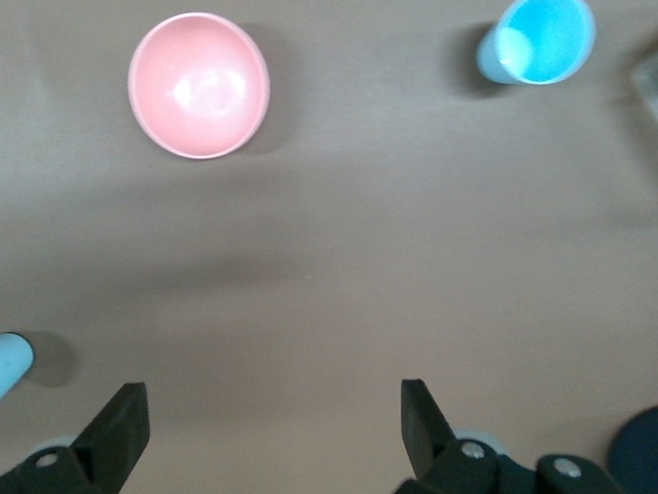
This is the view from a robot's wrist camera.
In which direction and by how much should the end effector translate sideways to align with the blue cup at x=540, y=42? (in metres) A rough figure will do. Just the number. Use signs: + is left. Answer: -0.25
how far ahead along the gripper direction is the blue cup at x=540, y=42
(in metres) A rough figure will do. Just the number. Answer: 0.28
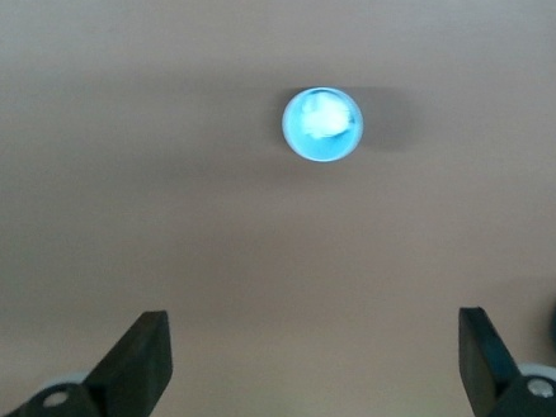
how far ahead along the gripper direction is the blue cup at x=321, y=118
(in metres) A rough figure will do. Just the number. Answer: 0.42
